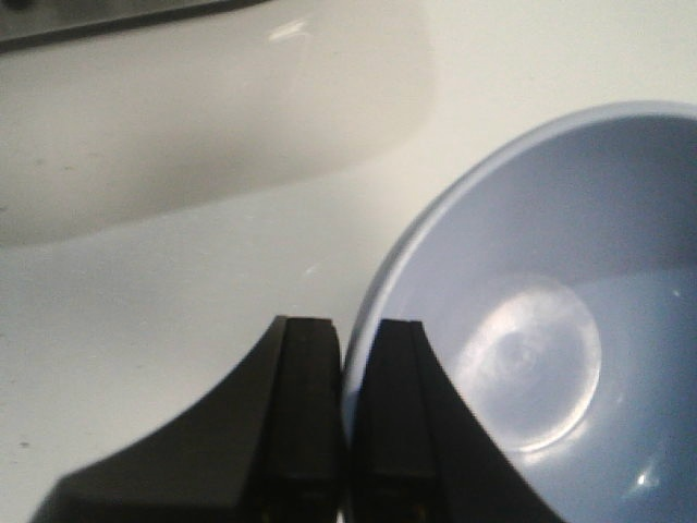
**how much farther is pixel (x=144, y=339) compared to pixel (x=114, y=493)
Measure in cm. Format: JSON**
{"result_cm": 19.8}

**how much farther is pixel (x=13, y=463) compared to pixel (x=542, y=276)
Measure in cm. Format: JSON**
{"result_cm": 9.1}

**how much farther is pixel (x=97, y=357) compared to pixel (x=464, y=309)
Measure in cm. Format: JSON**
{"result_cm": 10.7}

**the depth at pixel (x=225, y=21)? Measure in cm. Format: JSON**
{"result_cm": 28.4}

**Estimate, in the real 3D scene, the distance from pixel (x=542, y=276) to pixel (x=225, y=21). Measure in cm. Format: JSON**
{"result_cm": 21.7}

